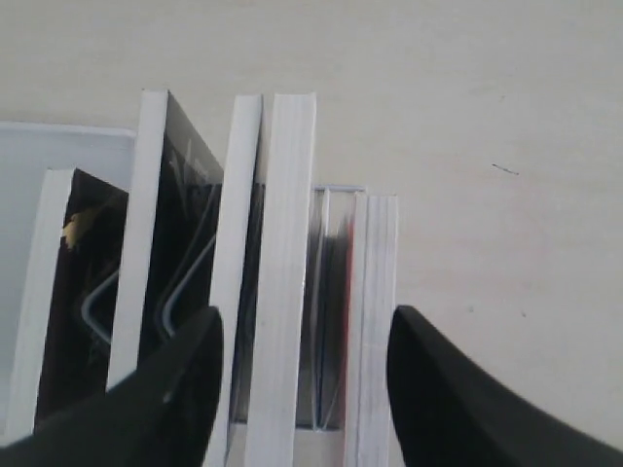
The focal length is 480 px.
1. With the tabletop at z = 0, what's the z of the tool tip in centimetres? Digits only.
27.1
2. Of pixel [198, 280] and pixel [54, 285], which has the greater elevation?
pixel [54, 285]
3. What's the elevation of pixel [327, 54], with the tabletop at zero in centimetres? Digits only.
0.0
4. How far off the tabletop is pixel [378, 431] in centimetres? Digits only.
21.0
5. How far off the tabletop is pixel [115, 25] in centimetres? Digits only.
0.0
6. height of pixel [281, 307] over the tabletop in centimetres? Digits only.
21.3
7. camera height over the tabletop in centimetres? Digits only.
39.5
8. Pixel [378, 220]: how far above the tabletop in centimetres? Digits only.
21.3
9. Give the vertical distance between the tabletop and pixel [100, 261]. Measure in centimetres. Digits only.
17.4
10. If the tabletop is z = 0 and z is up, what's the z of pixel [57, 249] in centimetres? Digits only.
21.2
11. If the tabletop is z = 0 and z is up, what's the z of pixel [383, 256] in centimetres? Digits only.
21.3
